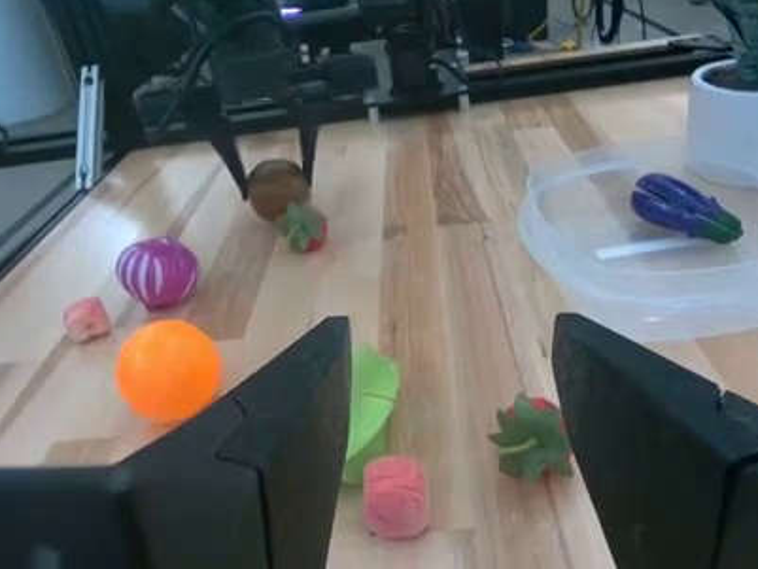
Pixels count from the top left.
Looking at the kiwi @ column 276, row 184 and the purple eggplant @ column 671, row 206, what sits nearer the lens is the purple eggplant.
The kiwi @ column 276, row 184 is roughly five centimetres across.
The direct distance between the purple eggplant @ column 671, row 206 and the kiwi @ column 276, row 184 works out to twenty-nine centimetres.
